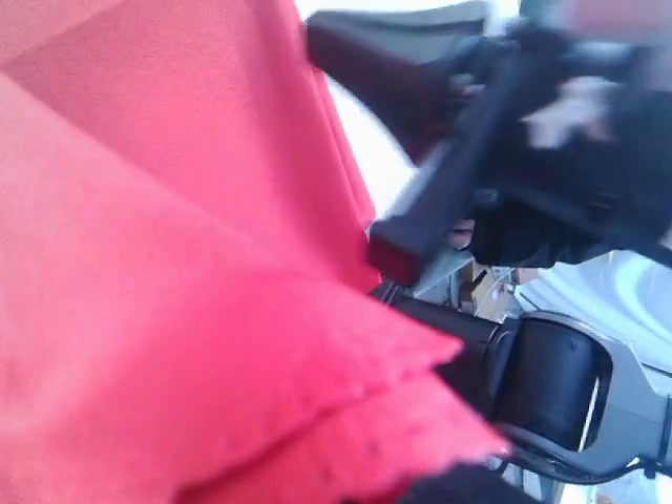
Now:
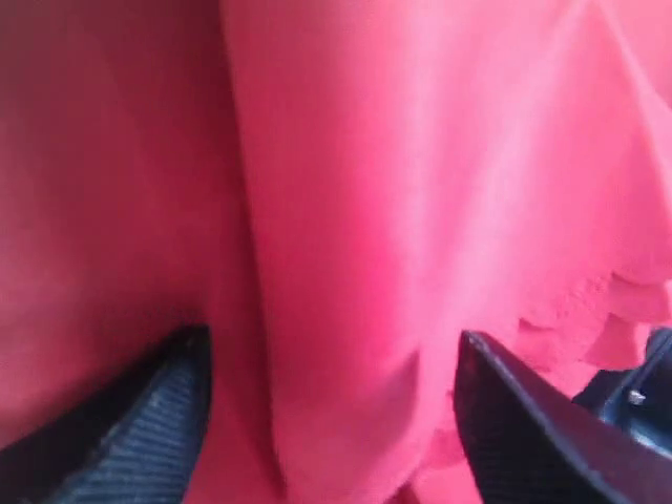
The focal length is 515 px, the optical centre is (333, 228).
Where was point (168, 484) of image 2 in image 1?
on the gripper
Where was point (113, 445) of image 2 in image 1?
on the gripper
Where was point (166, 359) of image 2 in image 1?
on the gripper
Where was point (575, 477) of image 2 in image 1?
on the gripper
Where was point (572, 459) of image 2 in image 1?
on the gripper
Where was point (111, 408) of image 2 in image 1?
on the gripper
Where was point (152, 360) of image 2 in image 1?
on the gripper
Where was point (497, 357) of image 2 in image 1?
on the gripper
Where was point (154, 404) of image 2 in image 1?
on the gripper
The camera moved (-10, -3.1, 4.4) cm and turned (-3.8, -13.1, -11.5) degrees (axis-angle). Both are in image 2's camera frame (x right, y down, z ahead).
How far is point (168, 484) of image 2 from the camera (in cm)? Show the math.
Match in image 1: it moves with the camera, so can't triangulate
Estimated depth ≈ 9.3 cm
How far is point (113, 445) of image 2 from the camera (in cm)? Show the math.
Match in image 1: it moves with the camera, so can't triangulate
Estimated depth ≈ 7.0 cm
